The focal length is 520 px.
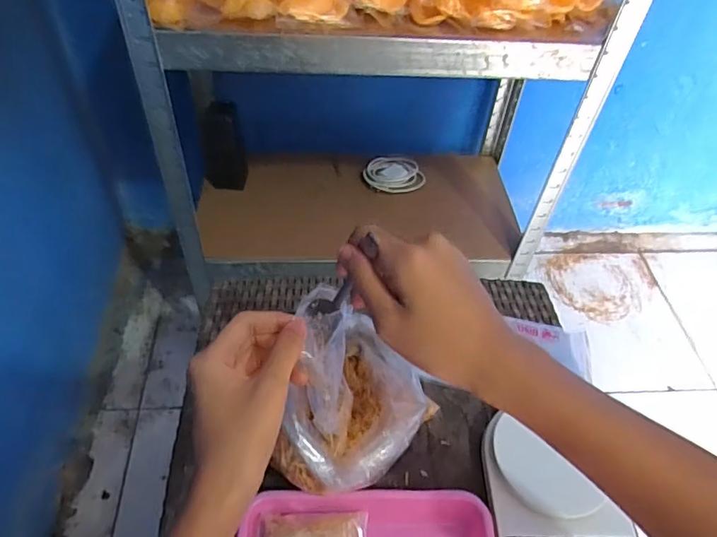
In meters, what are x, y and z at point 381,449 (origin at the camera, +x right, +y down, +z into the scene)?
(0.020, 0.157, 0.452)

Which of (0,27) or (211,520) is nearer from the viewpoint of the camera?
(211,520)

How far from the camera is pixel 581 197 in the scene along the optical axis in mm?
1289

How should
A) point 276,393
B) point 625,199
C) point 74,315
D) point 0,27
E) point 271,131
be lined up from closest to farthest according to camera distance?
point 276,393 → point 0,27 → point 74,315 → point 271,131 → point 625,199

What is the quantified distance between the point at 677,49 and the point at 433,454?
0.963 meters

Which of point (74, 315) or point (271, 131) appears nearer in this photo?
point (74, 315)

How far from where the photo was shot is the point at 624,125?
114.2 centimetres

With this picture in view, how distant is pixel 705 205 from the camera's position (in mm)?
1322

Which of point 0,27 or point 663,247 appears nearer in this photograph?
point 0,27

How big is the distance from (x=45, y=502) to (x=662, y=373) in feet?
3.883

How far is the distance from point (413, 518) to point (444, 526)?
28mm

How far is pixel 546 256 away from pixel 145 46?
3.470 feet

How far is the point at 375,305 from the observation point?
311 millimetres

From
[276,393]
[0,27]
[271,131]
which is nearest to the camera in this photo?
[276,393]

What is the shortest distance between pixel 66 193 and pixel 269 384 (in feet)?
2.333

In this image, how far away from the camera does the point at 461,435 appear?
548 millimetres

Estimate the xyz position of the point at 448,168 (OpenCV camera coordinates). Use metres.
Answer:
(0.183, -0.203, 1.057)

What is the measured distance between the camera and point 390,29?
1.985 ft

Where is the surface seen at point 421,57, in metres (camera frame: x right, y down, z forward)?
(0.077, -0.258, 0.635)

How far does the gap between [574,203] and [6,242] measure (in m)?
1.188

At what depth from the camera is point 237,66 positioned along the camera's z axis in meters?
0.622

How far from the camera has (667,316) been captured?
1.219 m

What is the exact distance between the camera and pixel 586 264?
4.280ft
